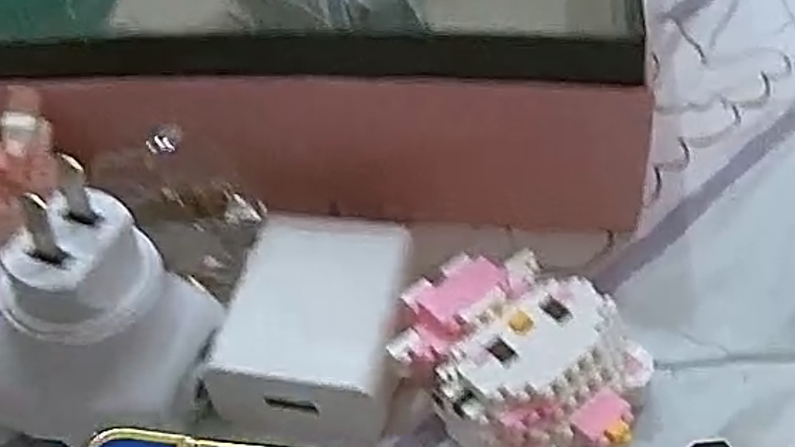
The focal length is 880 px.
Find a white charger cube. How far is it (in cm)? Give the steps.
Position in the image: (313, 341)
Endpoints: (223, 320), (388, 341)
Size in pixels = √((388 − 223)² + (341 − 320)²) = 166 px
True size ≈ 3.8 cm
Distance from the camera = focal length × true size ÷ size in pixels = 880 × 3.8 ÷ 166 = 20.1 cm
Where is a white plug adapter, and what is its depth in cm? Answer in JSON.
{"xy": [78, 319], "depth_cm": 17.2}
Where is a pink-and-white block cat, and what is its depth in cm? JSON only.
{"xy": [525, 355], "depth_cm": 17.3}
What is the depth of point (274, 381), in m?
0.185
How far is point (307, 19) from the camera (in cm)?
24.7
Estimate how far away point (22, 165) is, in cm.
20.1
